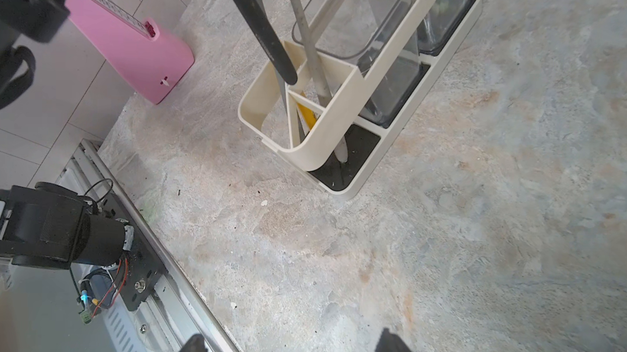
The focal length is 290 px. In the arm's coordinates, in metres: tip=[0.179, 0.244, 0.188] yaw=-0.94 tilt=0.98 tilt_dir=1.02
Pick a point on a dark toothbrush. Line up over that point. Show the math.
Dark toothbrush: at (247, 8)
Going straight down, the gripper lands at: (401, 331)
Gap right in the image ≈ -0.028 m
Gap up in the image ≈ 0.159 m
Image right, in the arm's axes = (cos(yaw), sin(yaw)) = (cos(-0.94), sin(-0.94)) = (0.590, -0.808)
Image up, in the arm's axes = (-sin(yaw), cos(yaw)) = (0.808, 0.590)
Move = gap right × image right + gap up × image up = -0.028 × (0.590, -0.808) + 0.159 × (0.808, 0.590) = (0.112, 0.116) m
New position = tip + move = (0.179, 0.244) + (0.112, 0.116) = (0.291, 0.360) m
Distance to move = √(0.112² + 0.116²) = 0.161 m
Lined up before moving (within 0.02 m)? 0.161 ≥ 0.02, so no
